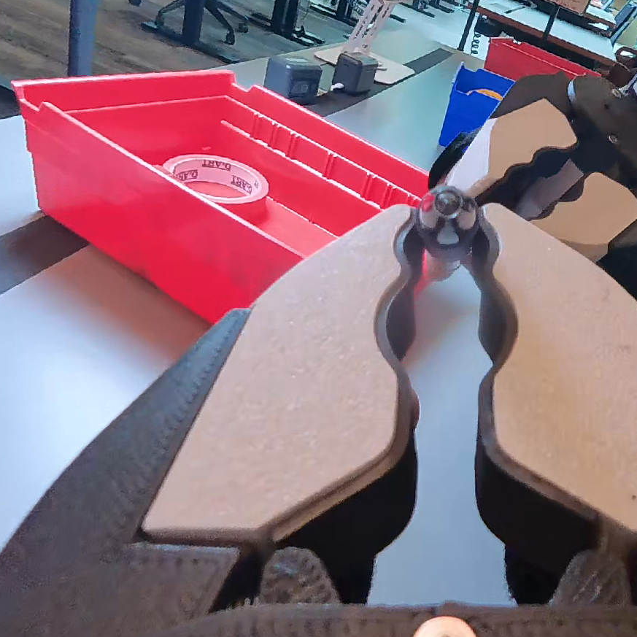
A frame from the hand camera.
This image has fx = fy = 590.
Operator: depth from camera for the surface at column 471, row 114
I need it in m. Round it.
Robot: 0.85
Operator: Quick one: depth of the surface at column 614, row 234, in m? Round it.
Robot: 0.21
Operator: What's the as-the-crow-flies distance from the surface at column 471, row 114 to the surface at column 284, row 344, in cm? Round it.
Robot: 86
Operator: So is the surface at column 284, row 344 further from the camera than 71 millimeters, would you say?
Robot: yes
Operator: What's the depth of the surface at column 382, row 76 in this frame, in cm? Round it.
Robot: 115
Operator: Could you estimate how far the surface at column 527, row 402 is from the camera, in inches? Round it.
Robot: 3
